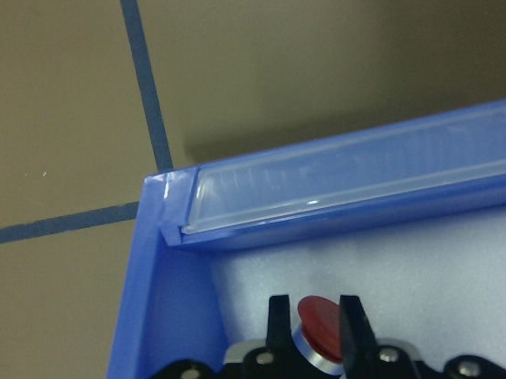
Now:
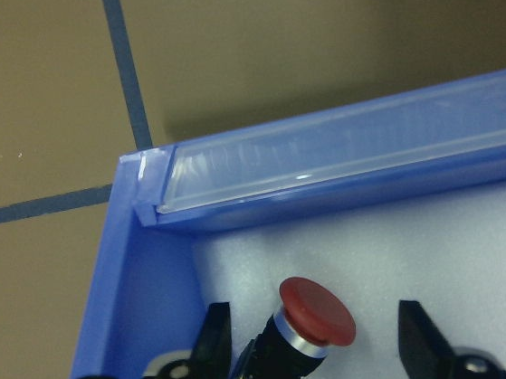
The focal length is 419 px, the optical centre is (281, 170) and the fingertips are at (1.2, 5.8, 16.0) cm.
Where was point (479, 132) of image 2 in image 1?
[491, 158]
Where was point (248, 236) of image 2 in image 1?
[266, 255]
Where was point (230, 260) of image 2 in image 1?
[248, 278]
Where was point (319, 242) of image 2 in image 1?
[335, 262]
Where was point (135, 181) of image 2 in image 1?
[160, 202]
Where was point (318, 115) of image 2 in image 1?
[335, 140]
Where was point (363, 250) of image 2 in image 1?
[377, 270]
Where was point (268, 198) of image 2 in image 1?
[288, 220]
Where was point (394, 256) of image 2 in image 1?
[407, 276]
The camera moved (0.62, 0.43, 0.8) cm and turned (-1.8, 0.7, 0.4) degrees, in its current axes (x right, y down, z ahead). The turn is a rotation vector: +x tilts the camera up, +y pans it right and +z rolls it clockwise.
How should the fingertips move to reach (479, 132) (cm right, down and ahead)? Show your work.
Same point in image 1: (491, 158)
Lens distortion: small, but the shift is too small to rely on once the turn is undone
Depth by eye ≈ 15.5 cm
Right of the camera = (x - centre x) × depth / focal length = (479 - 281) × 15.5 / 419 = 7.3 cm
Down from the camera = (y - centre y) × depth / focal length = (132 - 170) × 15.5 / 419 = -1.4 cm
From the fingertips = (right, down, depth) - fingertips = (7.3, -1.4, 15.5) - (1.2, 5.8, 16.0) = (6.1, -7.2, -0.5) cm
Is that point where the fingertips would close? no
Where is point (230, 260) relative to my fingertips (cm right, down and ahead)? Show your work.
Same point in image 1: (248, 278)
Lens distortion: small
With the camera's turn undone = (248, 278) rotated by (1.8, -0.7, -0.4) degrees = (244, 264)
Disparity in x = 244 - 230 = 14 px
Pixels from centre = 244 - 281 = -37 px
Depth = (focal length × move right - pixels from centre × move ahead) / disparity = (419 × 0.62 - (-37) × 0.8) / 14 = (259.78 - (-29.6)) / 14 = 289.38 / 14 = 20.7 cm
Right of the camera = (x - centre x) × depth / focal length = (230 - 281) × 20.7 / 419 = -2.5 cm
Down from the camera = (y - centre y) × depth / focal length = (260 - 170) × 20.7 / 419 = 4.4 cm
From the fingertips = (right, down, depth) - fingertips = (-2.5, 4.4, 20.7) - (1.2, 5.8, 16.0) = (-3.7, -1.4, 4.7) cm
Is that point where the fingertips would close? no
